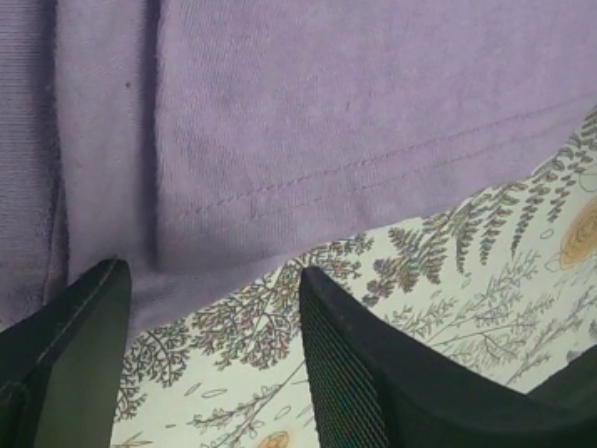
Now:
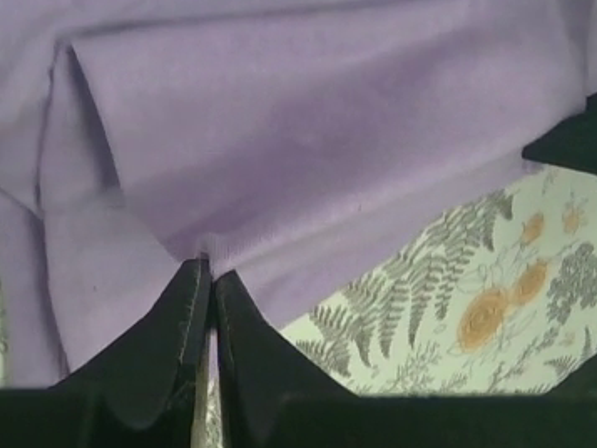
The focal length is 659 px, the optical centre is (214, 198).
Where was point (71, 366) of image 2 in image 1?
[83, 222]
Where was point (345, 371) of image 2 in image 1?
[435, 277]
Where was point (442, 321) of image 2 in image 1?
[551, 224]
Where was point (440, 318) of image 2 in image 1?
[551, 220]
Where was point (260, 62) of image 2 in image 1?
out of view
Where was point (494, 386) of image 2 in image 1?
[575, 315]
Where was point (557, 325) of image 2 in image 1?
out of view
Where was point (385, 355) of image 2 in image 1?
[482, 260]
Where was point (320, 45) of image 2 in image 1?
out of view
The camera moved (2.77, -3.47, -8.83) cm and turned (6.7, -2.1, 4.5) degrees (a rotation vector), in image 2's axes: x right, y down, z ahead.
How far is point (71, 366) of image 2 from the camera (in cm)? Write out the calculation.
Match in image 1: (83, 222)
Lens distortion: small
Corrected for the turn = (83, 222) rotated by (-6.7, 2.1, -4.5) degrees = (112, 309)
Shift in y = 309 - 366 = -57 px
Pixels from centre = 309 - 198 = 111 px
Depth = (focal length * move down - pixels from centre * move ahead) / shift = (659 * (-3.47) - 111 * (-8.83)) / (-57) = (-2286.73 - (-980.13)) / (-57) = -1306.6 / (-57) = 22.9 cm
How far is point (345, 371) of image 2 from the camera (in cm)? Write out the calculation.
Match in image 1: (435, 277)
Lens distortion: small
Corrected for the turn = (435, 277) rotated by (-6.7, 2.1, -4.5) degrees = (476, 339)
Shift in x = 476 - 345 = 131 px
Pixels from centre = 476 - 214 = 262 px
Depth = (focal length * move right - pixels from centre * move ahead) / shift = (659 * 2.77 - 262 * (-8.83)) / 131 = (1825.43 - (-2313.46)) / 131 = 4138.89 / 131 = 31.6 cm
